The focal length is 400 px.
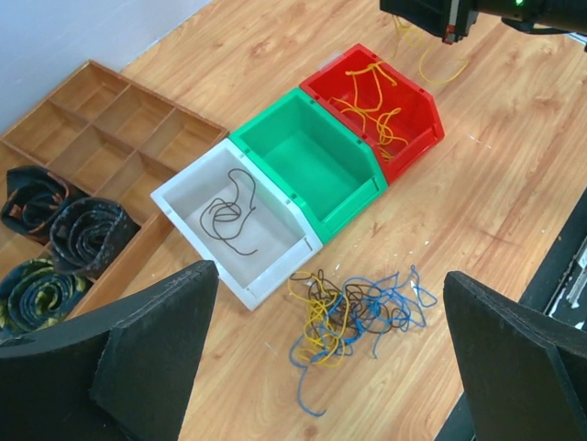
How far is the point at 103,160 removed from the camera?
60.5 centimetres

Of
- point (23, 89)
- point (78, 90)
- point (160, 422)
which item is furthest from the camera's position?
point (78, 90)

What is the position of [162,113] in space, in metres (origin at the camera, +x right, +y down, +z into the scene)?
(-0.195, -0.160, 0.616)

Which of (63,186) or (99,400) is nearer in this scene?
(99,400)

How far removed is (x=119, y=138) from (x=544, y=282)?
0.613 m

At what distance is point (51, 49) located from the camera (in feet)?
1.928

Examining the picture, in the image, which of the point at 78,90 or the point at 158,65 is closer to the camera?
the point at 78,90

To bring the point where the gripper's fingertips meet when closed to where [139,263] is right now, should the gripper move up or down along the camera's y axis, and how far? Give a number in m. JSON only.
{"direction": "down", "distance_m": 0.035}

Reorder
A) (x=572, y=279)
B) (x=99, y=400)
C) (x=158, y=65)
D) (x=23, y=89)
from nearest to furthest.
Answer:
(x=99, y=400)
(x=572, y=279)
(x=23, y=89)
(x=158, y=65)

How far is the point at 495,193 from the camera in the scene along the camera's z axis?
0.543m

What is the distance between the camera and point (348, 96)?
0.616 meters

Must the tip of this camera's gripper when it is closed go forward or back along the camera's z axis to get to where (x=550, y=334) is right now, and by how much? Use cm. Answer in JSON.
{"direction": "back", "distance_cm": 6.8}

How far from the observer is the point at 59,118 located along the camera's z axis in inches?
24.53

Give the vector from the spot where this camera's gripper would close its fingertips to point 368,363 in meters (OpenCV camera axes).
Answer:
(0.077, 0.152, 0.322)

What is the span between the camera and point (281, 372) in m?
0.476

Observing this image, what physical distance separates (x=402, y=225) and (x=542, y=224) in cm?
19.7

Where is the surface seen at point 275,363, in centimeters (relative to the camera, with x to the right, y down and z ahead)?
(-2.1, 17.3, 48.1)

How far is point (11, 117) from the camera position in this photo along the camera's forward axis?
0.601 meters

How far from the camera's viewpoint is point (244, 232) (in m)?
0.548

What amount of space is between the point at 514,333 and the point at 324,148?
0.513 m

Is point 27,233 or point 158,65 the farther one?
point 158,65

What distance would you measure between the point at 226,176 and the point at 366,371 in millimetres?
310

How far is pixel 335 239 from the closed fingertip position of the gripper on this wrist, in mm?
391

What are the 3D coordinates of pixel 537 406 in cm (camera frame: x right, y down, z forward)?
(5.0, 3.8, 7.6)

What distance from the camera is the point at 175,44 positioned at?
703mm

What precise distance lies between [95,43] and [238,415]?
57.3 centimetres

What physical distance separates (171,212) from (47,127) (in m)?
0.286
